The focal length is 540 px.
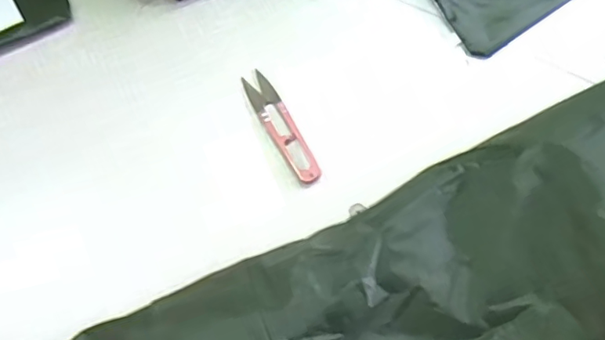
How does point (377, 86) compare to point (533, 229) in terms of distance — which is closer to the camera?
point (533, 229)

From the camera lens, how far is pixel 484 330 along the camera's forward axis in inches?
12.38

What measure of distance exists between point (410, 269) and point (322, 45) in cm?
21.0

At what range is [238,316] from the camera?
1.065ft

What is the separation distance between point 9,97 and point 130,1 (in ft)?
0.414

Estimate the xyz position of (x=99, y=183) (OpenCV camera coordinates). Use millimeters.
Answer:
(-160, 11, 428)

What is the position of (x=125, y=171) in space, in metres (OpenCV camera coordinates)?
(-0.140, 0.001, 0.430)

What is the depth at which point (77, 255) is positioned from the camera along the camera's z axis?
412mm

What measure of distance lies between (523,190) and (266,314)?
0.170 meters

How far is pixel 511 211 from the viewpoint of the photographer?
32.4 centimetres

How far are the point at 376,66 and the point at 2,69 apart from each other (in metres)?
0.306

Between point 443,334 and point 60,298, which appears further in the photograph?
point 60,298

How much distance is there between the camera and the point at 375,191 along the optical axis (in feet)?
1.368

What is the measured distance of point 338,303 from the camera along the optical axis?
1.046ft

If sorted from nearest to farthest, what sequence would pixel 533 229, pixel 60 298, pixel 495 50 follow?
pixel 533 229, pixel 60 298, pixel 495 50

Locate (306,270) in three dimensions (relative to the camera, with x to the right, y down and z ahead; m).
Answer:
(0.003, 0.061, 0.327)

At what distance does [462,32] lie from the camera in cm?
44.9

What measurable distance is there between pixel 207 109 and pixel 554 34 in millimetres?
294

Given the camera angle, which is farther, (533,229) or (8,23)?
(8,23)

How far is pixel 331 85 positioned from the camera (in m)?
0.436

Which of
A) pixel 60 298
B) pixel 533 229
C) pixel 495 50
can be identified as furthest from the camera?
pixel 495 50

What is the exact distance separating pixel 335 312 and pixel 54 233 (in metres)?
0.235

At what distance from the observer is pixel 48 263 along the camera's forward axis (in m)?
0.409
